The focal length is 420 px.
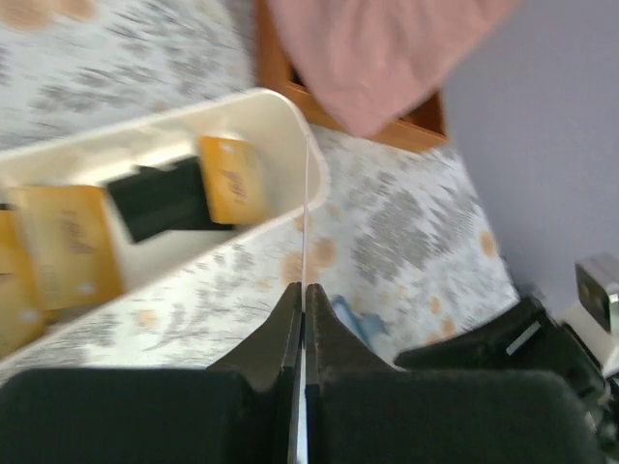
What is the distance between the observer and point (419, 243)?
54.1cm

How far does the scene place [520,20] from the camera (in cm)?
56.2

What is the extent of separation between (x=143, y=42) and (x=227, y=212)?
0.169 meters

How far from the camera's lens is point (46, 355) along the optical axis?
276mm

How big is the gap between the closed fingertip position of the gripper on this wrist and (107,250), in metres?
0.214

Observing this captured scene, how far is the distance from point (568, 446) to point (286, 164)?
36.7 cm

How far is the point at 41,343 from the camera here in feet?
0.804

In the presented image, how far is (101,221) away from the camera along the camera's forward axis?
307 mm

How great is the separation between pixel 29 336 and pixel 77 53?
22.0cm

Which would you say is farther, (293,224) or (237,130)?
(293,224)

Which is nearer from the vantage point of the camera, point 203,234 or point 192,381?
point 192,381

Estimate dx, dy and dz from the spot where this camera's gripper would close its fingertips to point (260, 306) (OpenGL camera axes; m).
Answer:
(-0.043, -0.048, -0.232)

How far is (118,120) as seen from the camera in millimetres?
338

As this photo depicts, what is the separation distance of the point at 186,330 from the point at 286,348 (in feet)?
0.896

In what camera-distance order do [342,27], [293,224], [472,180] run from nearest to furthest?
[342,27]
[293,224]
[472,180]

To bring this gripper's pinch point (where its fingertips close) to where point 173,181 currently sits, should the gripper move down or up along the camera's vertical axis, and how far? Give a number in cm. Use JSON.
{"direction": "up", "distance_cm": 6.3}

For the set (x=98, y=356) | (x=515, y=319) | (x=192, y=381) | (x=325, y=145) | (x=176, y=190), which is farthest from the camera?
(x=325, y=145)

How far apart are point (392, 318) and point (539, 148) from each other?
35.2 centimetres

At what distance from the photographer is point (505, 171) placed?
0.651 metres

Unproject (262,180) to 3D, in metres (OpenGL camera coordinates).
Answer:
(-0.044, 0.049, -0.393)

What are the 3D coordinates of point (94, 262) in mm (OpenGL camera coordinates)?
(-154, -22, -296)

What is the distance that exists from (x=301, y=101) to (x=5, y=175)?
10.57 inches

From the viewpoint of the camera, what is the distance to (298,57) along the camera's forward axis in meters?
0.392

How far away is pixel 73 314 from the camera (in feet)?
0.931

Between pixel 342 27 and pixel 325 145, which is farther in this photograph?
pixel 325 145

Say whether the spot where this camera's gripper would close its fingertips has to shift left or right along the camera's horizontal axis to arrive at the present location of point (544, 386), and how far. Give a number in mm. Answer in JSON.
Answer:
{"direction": "right", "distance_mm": 20}

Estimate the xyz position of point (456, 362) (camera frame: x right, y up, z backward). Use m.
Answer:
(0.117, -0.104, -0.328)
